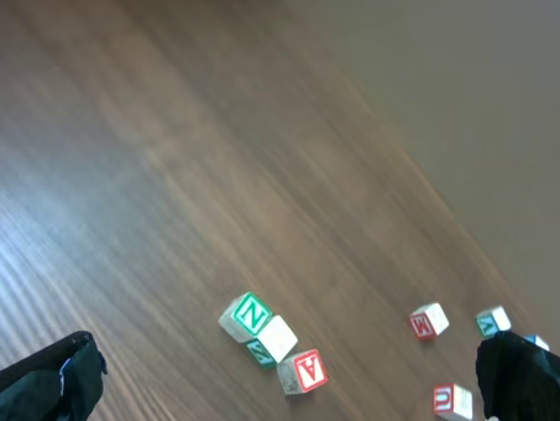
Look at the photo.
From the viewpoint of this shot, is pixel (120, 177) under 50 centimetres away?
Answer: Yes.
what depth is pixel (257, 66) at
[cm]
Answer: 52.8
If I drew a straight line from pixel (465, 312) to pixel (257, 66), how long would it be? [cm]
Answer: 43.7
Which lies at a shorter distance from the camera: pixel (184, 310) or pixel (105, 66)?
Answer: pixel (184, 310)
